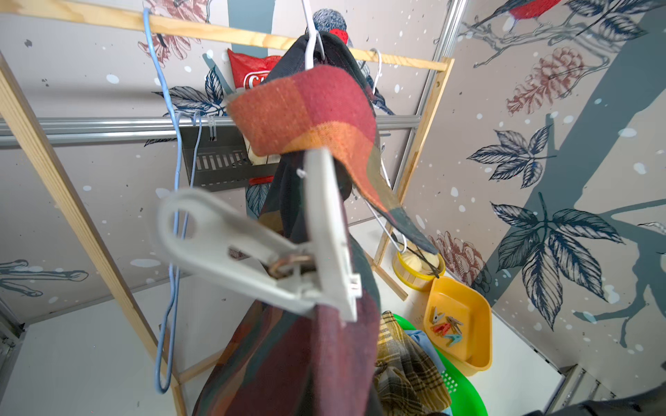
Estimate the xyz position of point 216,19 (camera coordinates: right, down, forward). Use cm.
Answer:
(-23.5, -35.3, 47.7)

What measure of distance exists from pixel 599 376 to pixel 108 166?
1294 millimetres

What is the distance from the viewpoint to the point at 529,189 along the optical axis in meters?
0.668

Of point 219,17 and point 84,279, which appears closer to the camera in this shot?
point 219,17

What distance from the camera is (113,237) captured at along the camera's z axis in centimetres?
57.4

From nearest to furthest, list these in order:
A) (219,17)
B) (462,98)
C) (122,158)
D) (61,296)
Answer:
(219,17) → (122,158) → (61,296) → (462,98)

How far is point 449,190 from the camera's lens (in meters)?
0.875

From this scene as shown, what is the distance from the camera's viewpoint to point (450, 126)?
2.713 ft

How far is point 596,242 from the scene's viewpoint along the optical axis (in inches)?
22.59

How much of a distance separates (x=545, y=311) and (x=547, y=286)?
7.9cm

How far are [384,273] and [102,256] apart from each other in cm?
69.8

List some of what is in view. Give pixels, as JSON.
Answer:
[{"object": "whitish clothespin", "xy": [316, 251]}]

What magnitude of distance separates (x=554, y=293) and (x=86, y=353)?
1.171 metres

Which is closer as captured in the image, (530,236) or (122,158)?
(122,158)

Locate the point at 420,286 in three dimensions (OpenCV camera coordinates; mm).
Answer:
(291, 254, 759)

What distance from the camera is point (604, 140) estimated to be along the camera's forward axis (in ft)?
1.747

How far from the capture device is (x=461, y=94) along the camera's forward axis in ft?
2.538

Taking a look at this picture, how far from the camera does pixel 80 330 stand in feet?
1.753
